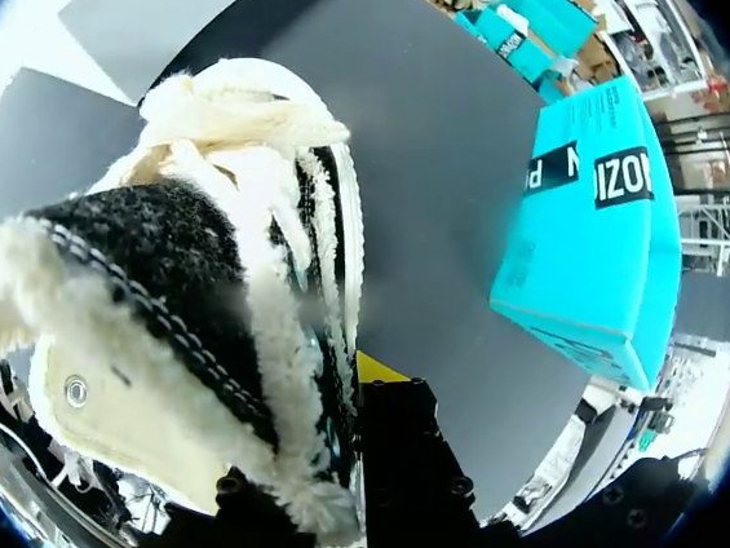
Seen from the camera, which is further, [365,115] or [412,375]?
[412,375]

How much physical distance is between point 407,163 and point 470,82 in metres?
0.144

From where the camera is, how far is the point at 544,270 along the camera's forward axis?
19.8 centimetres

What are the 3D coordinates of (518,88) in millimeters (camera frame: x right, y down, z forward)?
(206, -235, 251)

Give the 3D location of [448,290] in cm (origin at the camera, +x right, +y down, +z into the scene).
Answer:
(7.6, 1.5, 23.8)

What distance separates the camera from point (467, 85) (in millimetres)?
228

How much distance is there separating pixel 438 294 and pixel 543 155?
20.5cm

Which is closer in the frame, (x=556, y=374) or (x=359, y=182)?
(x=359, y=182)

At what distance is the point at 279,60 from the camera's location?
17.5 cm

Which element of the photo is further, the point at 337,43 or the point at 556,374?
the point at 556,374

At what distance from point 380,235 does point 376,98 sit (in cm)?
12.3

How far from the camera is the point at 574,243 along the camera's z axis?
175 mm

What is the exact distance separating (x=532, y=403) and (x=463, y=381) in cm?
16.8

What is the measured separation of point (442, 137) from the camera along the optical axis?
224 millimetres

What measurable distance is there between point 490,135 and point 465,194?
3.24 inches

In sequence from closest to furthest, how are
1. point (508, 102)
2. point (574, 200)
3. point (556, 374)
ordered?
point (574, 200) < point (508, 102) < point (556, 374)

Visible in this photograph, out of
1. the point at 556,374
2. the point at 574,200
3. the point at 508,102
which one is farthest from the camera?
the point at 556,374

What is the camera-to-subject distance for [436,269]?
232 mm

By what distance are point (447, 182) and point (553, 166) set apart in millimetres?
131

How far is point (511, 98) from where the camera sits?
0.811 ft

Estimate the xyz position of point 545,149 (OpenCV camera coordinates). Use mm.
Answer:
(212, -138, 239)

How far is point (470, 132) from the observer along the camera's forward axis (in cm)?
23.3

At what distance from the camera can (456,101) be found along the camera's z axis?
22.6 centimetres
